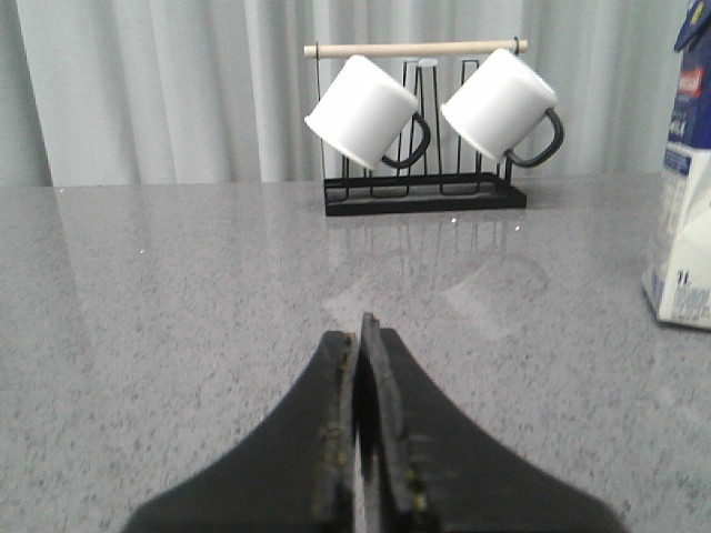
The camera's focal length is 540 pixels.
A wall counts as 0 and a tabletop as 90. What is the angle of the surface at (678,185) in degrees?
3
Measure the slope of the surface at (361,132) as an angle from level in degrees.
86
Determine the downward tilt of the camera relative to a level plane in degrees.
22
